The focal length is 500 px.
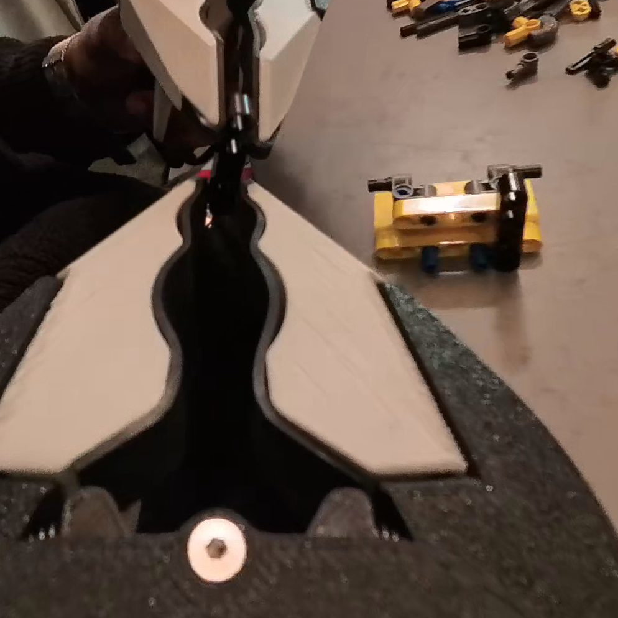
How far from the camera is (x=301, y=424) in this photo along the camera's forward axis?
73mm

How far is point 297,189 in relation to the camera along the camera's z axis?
234 mm

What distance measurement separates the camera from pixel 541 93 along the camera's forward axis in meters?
0.23

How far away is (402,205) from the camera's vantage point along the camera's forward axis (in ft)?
0.60

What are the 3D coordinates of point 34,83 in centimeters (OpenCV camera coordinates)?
(-16.0, -13.2, 25.5)

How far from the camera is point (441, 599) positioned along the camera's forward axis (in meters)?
0.06

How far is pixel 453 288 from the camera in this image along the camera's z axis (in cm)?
18.9

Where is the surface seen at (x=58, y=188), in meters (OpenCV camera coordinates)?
(-0.138, -0.066, 0.250)

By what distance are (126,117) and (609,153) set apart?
0.737 feet

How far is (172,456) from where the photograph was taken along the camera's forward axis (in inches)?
2.96

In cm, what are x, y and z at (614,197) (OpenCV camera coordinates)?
(10.7, -4.3, 19.6)

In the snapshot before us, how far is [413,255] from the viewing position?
199 millimetres

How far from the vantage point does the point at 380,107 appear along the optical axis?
254 mm

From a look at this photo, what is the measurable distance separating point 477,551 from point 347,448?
0.02 metres

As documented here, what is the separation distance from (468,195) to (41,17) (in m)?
1.04
